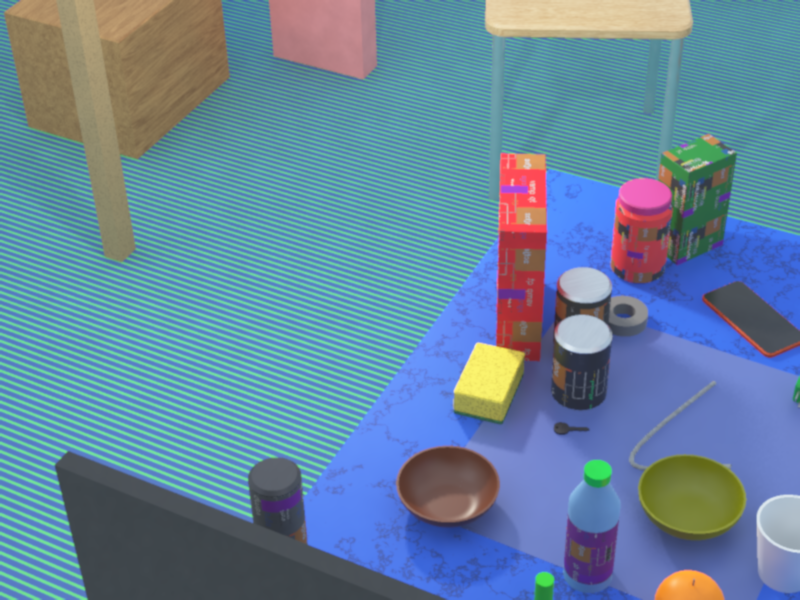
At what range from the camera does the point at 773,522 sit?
5.637ft

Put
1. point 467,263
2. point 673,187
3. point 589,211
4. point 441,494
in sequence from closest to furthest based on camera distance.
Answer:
point 441,494
point 673,187
point 589,211
point 467,263

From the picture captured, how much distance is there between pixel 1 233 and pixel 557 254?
64.05 inches

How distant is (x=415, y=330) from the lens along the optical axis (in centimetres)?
306.5

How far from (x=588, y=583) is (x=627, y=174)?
191.6cm

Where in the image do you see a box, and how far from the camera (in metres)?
[697,195], 2.102 metres

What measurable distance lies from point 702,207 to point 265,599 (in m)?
1.081

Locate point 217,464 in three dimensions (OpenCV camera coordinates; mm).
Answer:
(-345, 311, 2782)

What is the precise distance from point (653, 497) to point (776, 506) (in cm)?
16.0

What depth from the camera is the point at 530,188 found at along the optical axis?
1.946 m

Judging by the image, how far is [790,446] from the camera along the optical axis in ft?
6.179

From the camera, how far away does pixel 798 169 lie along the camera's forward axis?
11.425ft

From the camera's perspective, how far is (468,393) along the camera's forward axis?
1911 millimetres

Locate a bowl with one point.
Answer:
(691, 496)

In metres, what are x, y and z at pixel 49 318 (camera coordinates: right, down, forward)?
(-0.743, 0.039, 3.118)

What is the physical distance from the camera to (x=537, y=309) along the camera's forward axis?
1.956m

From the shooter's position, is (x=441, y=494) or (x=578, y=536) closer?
(x=578, y=536)

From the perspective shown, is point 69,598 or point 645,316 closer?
point 645,316

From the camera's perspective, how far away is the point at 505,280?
192.7cm
